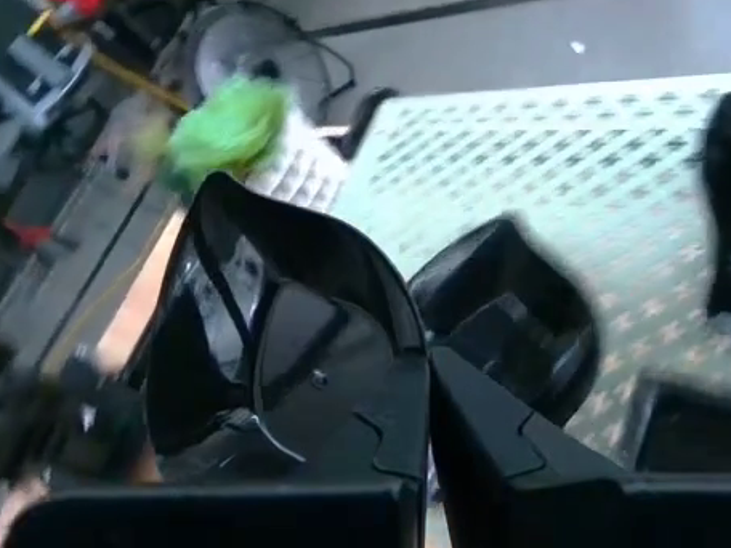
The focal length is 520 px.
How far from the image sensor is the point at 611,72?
1425 mm

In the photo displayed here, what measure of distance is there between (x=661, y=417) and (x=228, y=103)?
0.35 meters

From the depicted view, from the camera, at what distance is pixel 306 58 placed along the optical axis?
207.8 centimetres

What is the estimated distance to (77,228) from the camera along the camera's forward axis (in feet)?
10.37

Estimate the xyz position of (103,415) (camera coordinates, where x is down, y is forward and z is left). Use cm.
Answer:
(14.1, 52.0, 26.1)

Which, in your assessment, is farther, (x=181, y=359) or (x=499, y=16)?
(x=499, y=16)

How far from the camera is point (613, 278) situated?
19.8 centimetres

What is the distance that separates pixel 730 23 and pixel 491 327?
1.55 m

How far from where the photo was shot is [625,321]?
18.8 cm

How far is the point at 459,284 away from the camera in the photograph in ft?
0.68

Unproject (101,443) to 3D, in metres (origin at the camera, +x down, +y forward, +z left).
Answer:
(0.162, 0.500, 0.252)

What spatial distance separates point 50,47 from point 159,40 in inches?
34.38

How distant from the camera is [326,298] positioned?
13.5cm

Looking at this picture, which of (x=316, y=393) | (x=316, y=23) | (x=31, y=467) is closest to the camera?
(x=316, y=393)

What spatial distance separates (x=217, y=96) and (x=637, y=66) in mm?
1368

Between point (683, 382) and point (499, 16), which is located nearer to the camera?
point (683, 382)

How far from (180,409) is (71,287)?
3126mm

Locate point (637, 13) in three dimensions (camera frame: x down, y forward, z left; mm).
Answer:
(-752, 1465, -784)

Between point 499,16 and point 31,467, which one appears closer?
point 31,467

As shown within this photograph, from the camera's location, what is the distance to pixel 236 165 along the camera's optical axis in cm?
38.7

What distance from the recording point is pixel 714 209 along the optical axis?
0.514 ft

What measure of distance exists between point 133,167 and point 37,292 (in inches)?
36.48

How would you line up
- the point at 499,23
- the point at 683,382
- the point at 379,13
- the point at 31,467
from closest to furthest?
the point at 683,382
the point at 31,467
the point at 499,23
the point at 379,13
